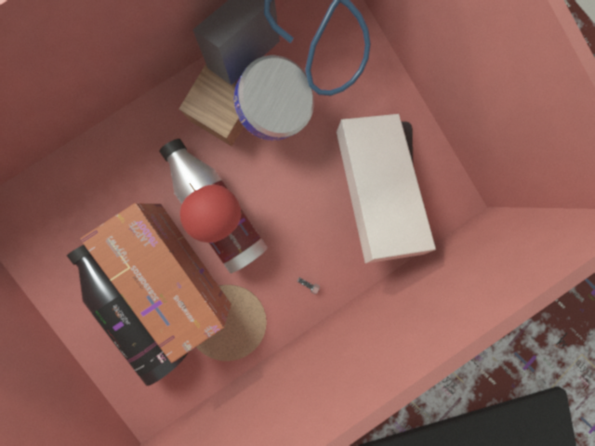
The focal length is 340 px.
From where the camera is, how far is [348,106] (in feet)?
1.521

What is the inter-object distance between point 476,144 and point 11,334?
1.936 feet

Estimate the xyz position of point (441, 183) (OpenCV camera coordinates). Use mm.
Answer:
(201, -55, 481)

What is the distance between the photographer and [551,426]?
508mm

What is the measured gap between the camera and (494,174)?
1.415ft

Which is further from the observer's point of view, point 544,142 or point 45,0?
point 544,142

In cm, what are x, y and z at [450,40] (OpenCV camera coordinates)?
(16.2, -19.3, 36.4)

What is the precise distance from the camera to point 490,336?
0.267m

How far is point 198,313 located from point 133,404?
0.206 meters

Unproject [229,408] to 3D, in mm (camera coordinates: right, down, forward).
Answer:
(-80, 218, 405)

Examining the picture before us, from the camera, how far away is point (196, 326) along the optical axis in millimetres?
370

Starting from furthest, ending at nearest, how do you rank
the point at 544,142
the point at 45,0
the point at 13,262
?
the point at 13,262 > the point at 544,142 > the point at 45,0

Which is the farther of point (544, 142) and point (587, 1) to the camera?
point (587, 1)

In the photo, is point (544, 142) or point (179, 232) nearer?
point (544, 142)

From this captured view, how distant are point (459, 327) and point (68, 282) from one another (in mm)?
460

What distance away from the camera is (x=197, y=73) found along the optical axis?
0.444 metres

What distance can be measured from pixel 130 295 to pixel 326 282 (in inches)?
9.59

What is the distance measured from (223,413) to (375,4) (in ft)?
1.764

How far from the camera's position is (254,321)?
1.526ft

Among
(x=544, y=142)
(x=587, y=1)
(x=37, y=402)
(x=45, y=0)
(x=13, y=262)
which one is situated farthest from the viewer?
(x=587, y=1)

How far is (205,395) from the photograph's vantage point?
1.539 ft

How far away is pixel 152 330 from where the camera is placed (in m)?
0.366

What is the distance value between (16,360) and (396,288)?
1.436 feet
